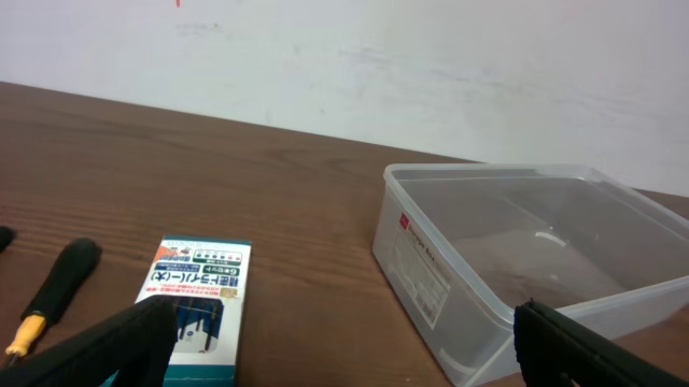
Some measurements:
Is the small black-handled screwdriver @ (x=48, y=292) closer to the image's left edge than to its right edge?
yes
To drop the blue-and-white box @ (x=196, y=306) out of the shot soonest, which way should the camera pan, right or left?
right
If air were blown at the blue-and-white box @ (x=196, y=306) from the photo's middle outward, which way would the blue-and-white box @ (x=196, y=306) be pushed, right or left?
left
